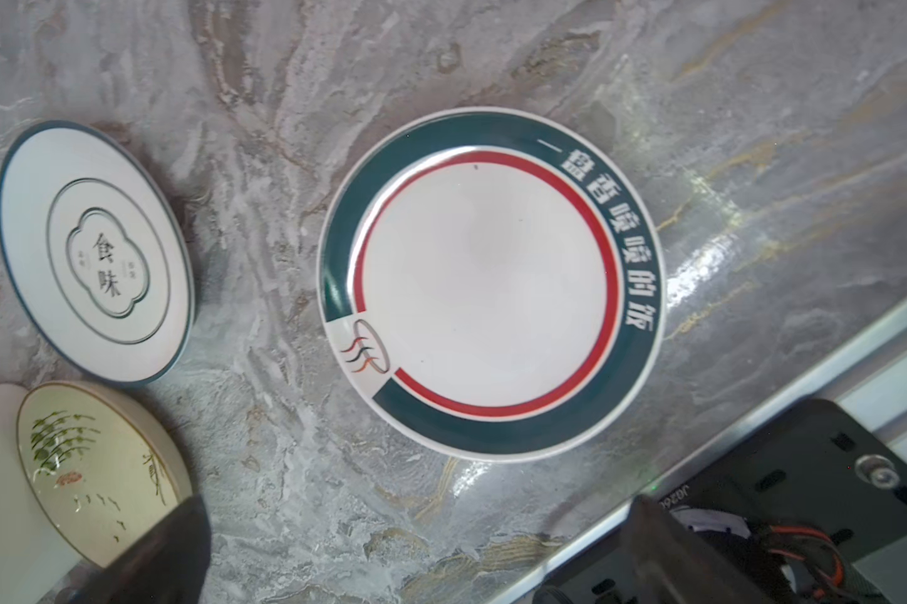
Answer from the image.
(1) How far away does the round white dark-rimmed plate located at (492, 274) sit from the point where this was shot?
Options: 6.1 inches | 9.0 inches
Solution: 9.0 inches
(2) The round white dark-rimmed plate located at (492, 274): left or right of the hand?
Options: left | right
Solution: right
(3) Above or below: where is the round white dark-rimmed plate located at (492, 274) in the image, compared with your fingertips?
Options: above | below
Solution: above
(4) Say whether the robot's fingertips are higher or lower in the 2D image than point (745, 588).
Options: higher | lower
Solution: higher
